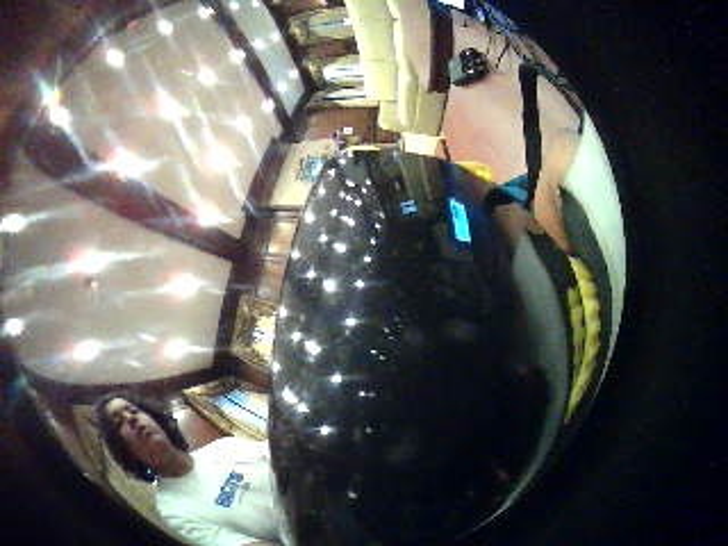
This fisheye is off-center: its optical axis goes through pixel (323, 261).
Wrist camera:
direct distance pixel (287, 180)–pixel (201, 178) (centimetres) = 210.3
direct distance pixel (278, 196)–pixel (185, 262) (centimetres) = 268.3
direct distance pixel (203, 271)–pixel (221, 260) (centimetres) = 53.2
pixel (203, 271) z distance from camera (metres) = 3.410
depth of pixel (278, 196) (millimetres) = 4266
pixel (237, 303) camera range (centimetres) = 411.8
